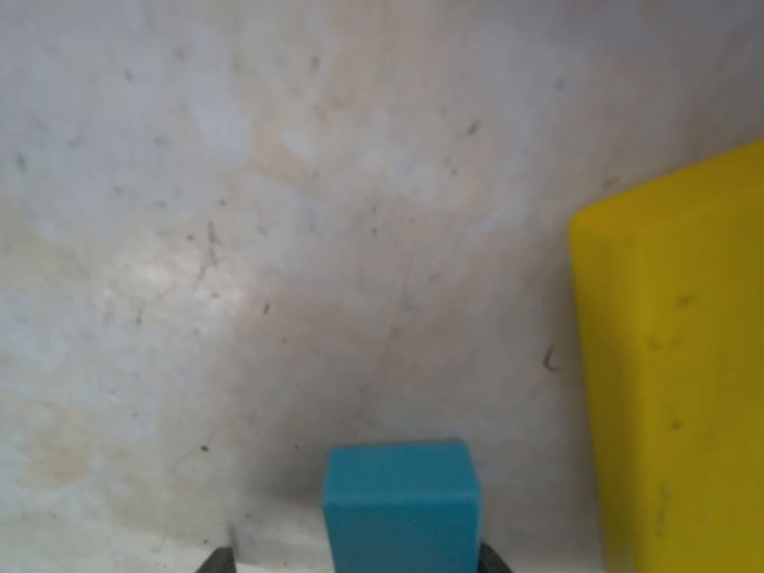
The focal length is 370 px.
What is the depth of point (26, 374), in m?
0.070
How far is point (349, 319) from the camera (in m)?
0.061
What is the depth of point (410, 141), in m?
0.049
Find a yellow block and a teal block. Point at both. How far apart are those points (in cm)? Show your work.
Yellow block: at (724, 372), depth ≈ 4.8 cm
Teal block: at (402, 494), depth ≈ 6.4 cm
Offset across the image ≈ 4.6 cm
Depth offset = 6.4 - 4.8 = 1.6 cm
Distance = sqrt(offset across the image^2 + depth offset^2) = sqrt(4.6^2 + 1.6^2) = 4.9 cm
